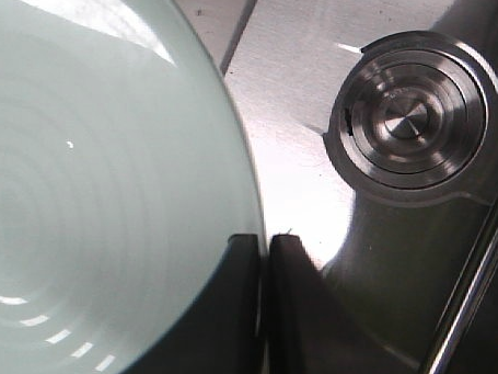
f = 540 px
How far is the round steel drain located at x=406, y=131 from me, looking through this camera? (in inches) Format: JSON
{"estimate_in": 16.7}
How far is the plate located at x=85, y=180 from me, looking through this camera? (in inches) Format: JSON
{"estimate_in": 5.8}
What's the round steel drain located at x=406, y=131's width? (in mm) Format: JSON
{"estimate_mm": 113}
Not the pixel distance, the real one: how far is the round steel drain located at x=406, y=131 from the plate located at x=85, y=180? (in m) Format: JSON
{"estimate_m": 0.321}
